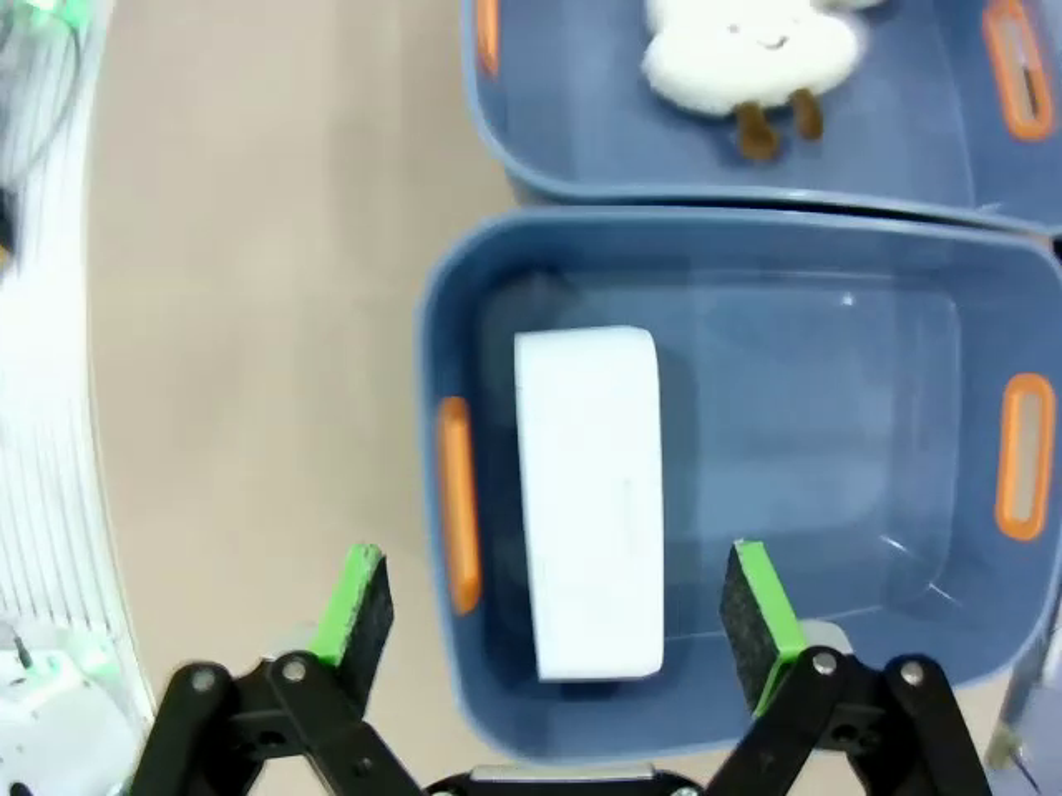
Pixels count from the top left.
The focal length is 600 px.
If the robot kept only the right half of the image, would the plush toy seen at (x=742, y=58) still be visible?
Yes.

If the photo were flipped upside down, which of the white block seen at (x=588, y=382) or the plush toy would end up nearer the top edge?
The white block.

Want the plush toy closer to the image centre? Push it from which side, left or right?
Right.

